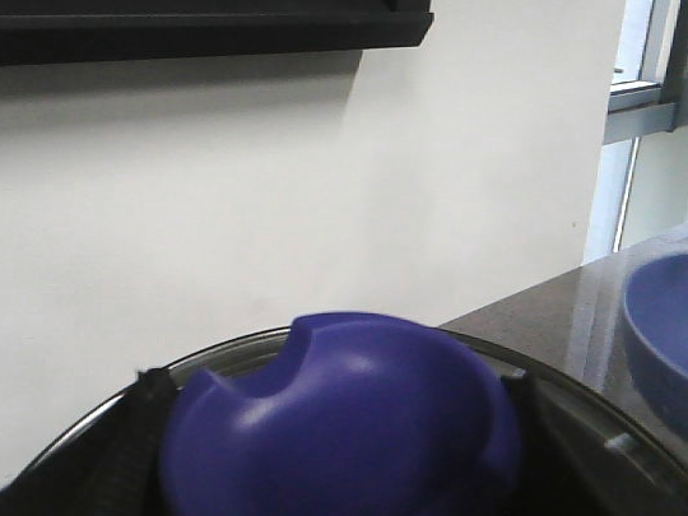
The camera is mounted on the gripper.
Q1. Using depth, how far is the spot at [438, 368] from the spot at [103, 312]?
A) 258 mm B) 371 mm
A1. B

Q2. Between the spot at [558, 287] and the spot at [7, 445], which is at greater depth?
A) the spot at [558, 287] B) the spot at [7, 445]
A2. A

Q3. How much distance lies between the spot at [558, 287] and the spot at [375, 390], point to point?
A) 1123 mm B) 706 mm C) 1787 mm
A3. B

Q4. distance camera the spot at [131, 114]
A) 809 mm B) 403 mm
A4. B

